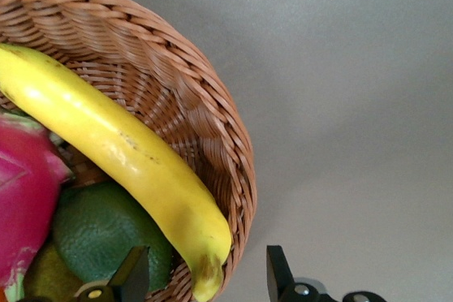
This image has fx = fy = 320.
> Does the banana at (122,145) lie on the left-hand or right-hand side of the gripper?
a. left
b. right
a
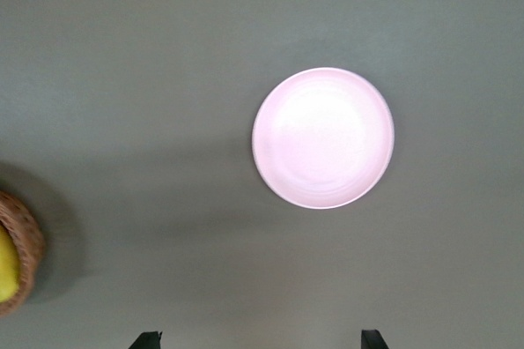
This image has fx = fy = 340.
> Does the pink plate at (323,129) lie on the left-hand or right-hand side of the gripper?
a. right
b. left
a
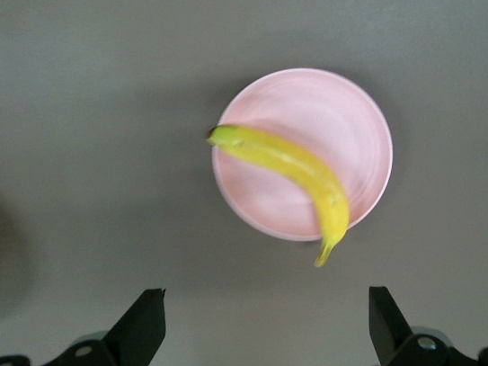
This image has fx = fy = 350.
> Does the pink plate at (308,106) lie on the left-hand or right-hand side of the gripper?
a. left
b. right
b
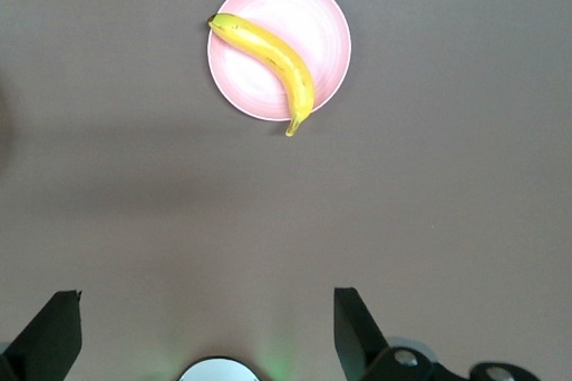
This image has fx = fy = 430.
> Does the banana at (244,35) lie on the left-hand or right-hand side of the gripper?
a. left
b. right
b
